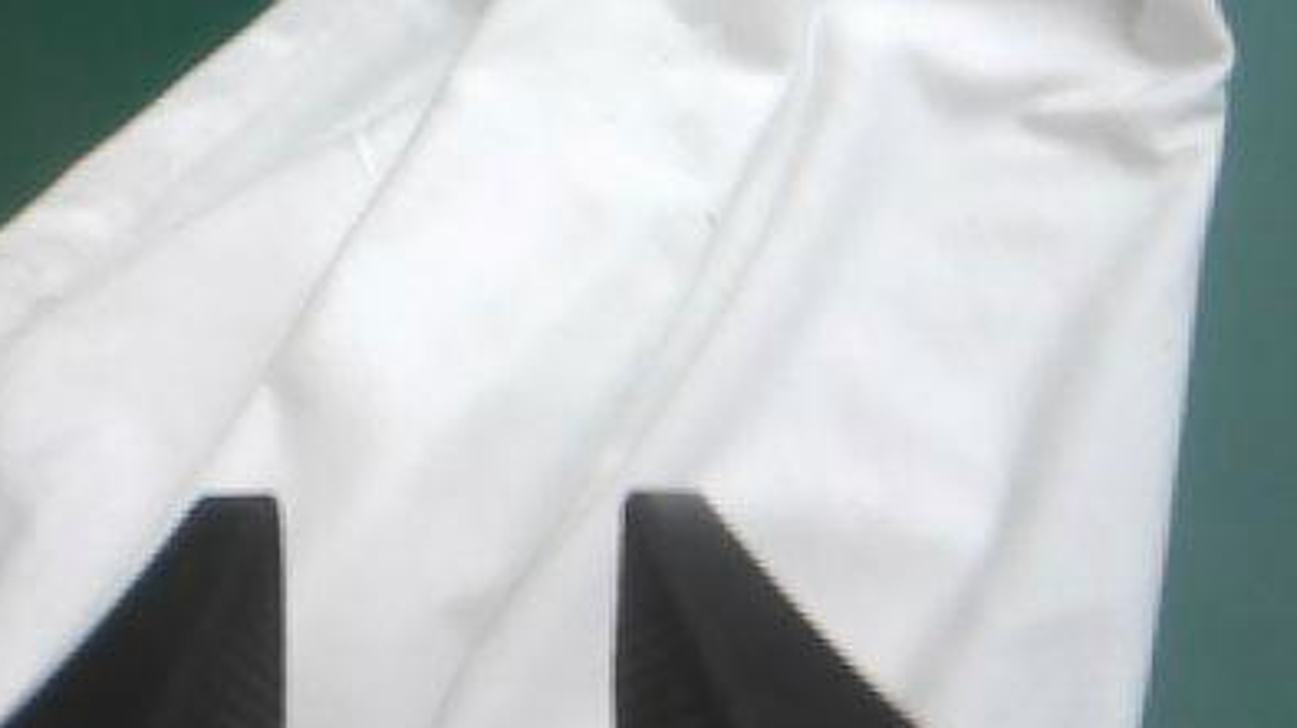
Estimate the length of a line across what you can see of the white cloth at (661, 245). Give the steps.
True span ≈ 25.1 cm
Edges: (76, 165), (1191, 319)
Span in pixels = √((1191 − 76)² + (319 − 165)²) = 1126 px
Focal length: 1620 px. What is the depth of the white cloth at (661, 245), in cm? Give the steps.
Distance from the camera = focal length × true span ÷ span in pixels = 1620 × 25.1 ÷ 1126 = 36.1 cm
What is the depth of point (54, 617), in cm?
32.1
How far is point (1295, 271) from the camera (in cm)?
33.1
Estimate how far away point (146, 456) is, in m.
0.341
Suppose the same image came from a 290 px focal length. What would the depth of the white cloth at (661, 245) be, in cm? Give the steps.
Distance from the camera = focal length × true span ÷ span in pixels = 290 × 25.1 ÷ 1126 = 6.5 cm
